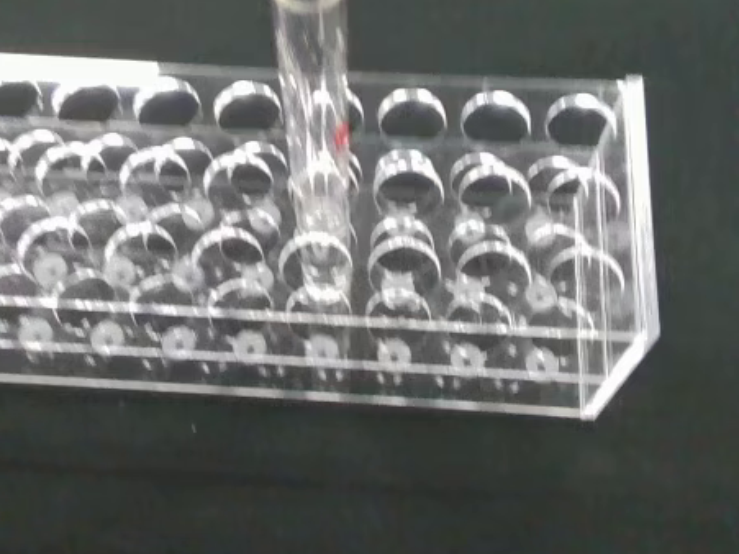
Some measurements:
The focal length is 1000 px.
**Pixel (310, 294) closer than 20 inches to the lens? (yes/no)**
yes

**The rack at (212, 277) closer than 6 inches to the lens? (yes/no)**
no

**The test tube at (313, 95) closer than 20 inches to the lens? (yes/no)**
yes

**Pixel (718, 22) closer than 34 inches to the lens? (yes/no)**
yes

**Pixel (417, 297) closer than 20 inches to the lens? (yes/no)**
yes

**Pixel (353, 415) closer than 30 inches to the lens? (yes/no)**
yes

